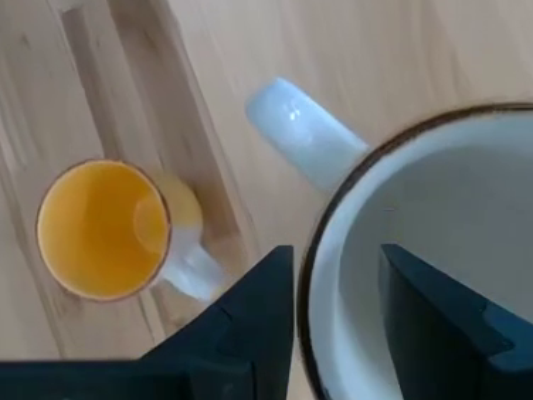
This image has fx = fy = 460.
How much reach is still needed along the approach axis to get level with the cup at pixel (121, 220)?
Around 8.8 in to go.

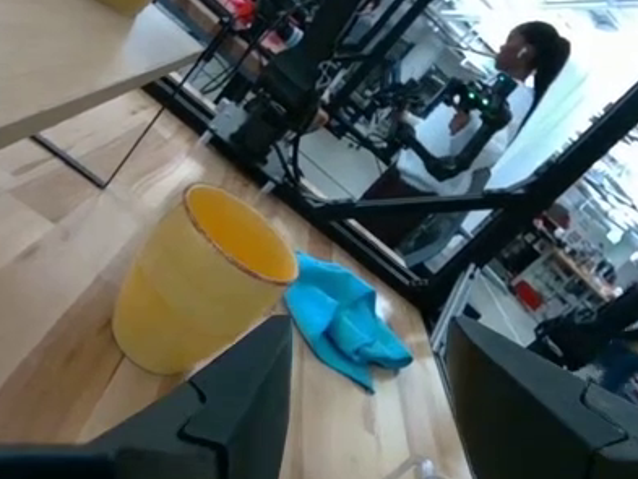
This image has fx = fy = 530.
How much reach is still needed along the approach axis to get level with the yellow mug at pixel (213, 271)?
Around 6.9 in to go.

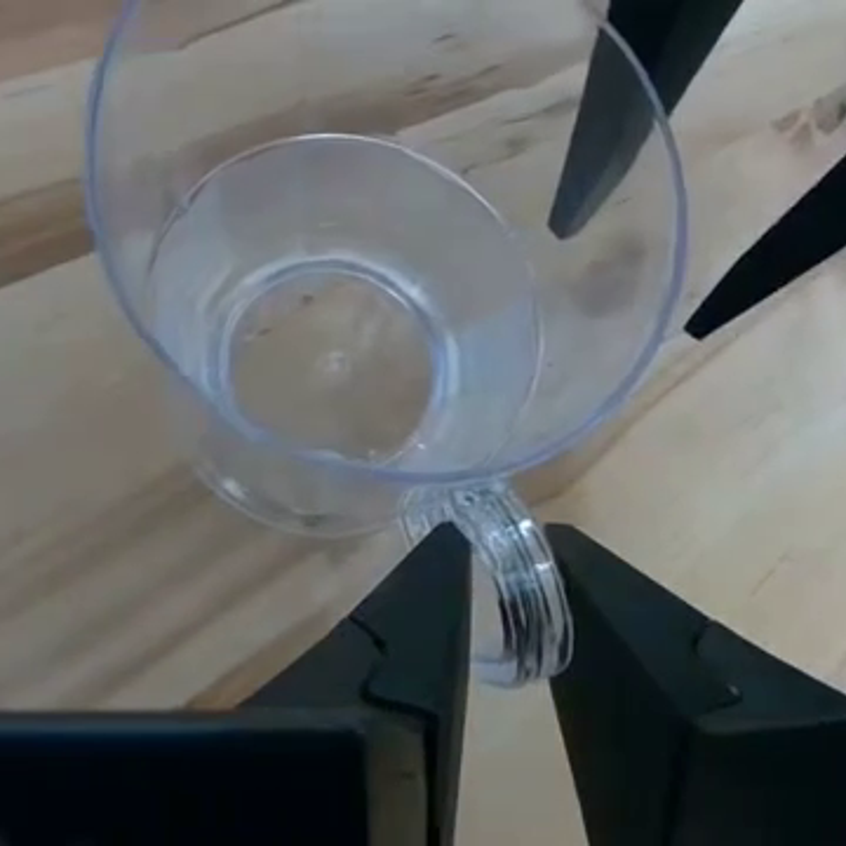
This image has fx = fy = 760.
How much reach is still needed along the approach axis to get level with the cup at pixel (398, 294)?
Around 3.5 in to go.

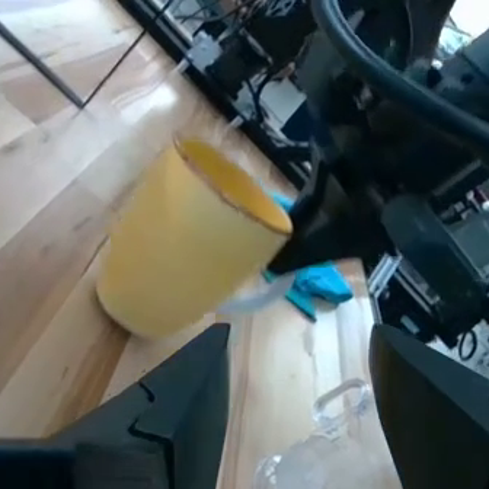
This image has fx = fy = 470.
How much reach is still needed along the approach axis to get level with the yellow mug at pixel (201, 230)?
Around 5.4 in to go.

